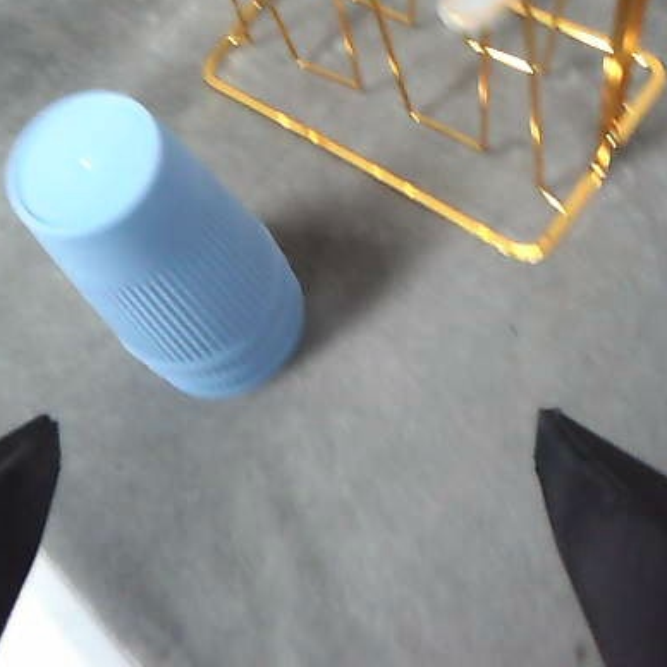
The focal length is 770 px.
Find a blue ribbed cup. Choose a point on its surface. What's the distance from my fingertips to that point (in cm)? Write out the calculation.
Where the fingertips would meet: pixel (303, 438), depth ≈ 12.3 cm
Blue ribbed cup: pixel (186, 275), depth ≈ 29.2 cm
Forward = object depth - fingertip depth = 29.2 - 12.3 = 16.9 cm
Right of the fingertips ≈ -4.3 cm
Down from the fingertips ≈ -2.1 cm
Total distance = sqrt(forward^2 + right^2 + down^2) = sqrt(16.9^2 + (-4.3)^2 + (-2.1)^2) = 17.6 cm
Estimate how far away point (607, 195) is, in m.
0.370
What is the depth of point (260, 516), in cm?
34.3
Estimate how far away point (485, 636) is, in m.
0.302
